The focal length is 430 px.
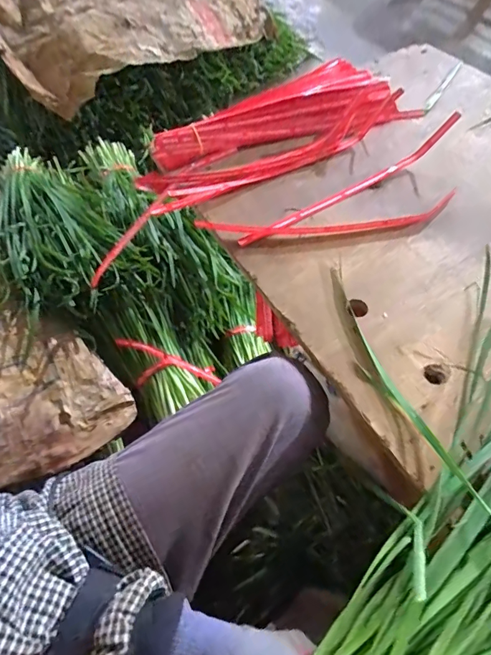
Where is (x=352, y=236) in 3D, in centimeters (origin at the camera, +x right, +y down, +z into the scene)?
(12.1, -10.2, 48.9)

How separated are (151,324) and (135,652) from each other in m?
0.524

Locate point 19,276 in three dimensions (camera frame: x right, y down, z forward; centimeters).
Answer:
(-34.9, -7.9, 66.9)

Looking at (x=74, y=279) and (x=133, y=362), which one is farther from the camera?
(x=133, y=362)

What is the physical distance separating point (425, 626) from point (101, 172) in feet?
2.949

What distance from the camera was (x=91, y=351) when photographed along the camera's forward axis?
27.15 inches

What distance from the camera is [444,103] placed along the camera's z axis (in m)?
0.617

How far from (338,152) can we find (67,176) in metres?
0.617

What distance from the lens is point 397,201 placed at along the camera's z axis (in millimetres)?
513

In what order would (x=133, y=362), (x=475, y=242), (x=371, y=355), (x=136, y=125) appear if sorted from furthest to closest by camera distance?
(x=136, y=125) → (x=133, y=362) → (x=475, y=242) → (x=371, y=355)

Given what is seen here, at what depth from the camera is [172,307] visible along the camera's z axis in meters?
0.774

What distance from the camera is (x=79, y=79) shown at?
936 mm

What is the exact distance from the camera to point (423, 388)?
397 millimetres

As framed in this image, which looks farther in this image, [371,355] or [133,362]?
[133,362]

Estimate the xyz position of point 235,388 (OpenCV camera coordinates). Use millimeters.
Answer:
(-9, 57, 410)

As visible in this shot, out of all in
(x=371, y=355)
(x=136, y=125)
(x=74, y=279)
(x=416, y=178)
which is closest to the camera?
(x=371, y=355)

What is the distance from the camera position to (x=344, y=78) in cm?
62.3

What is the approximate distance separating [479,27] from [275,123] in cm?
133.1

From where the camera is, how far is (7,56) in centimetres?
96.1

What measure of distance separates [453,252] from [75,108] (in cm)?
92.5

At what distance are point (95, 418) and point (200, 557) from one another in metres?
0.334

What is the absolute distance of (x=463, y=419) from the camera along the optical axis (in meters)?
0.378

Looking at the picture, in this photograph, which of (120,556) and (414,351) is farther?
(414,351)
